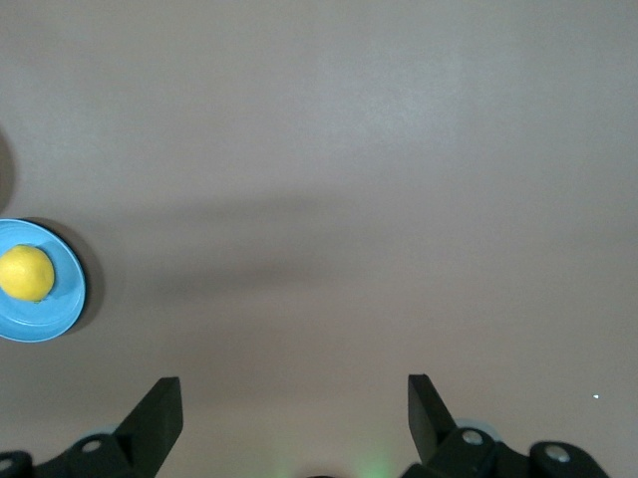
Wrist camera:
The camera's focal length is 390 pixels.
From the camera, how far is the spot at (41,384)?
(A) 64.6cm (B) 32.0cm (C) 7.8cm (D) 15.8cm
(A)
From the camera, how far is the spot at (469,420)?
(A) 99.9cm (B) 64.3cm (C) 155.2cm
(B)
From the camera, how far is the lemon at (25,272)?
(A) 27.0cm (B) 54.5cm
(B)
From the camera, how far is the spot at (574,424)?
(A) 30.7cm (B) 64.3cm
(B)
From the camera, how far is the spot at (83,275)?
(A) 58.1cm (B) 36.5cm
(A)
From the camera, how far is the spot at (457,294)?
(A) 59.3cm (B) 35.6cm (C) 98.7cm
(A)
